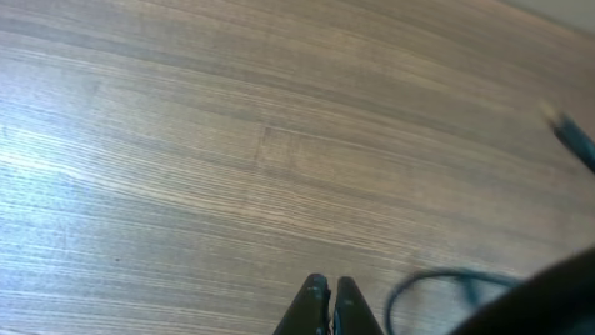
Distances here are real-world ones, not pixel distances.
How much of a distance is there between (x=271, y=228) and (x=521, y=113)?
1.158 feet

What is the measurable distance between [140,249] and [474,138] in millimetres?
380

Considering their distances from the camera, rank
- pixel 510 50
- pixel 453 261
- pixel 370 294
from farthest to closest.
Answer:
1. pixel 510 50
2. pixel 453 261
3. pixel 370 294

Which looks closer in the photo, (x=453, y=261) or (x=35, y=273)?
(x=35, y=273)

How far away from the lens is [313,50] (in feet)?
1.508

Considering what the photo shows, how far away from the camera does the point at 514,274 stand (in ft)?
1.425

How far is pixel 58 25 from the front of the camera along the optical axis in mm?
410

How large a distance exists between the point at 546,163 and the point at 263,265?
372 millimetres

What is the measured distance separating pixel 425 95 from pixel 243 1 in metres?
0.238

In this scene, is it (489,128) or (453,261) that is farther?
(489,128)

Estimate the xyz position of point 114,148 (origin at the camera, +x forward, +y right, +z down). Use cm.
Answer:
(39.0, -16.8, -1.8)

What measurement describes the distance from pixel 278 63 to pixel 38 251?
282mm

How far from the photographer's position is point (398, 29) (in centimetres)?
49.1

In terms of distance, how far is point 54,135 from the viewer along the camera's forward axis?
0.383 metres

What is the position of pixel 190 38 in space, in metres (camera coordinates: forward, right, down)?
(0.434, -0.112, -0.137)

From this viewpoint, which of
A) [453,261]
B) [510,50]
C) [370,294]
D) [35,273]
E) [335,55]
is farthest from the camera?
[510,50]

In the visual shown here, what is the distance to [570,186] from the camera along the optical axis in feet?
1.577

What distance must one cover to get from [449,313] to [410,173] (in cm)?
15.1

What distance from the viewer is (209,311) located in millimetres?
368

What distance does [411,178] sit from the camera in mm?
441

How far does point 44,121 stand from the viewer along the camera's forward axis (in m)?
0.385

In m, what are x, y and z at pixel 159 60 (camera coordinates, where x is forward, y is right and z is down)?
(0.421, -0.139, -0.109)

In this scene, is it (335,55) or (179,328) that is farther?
(335,55)
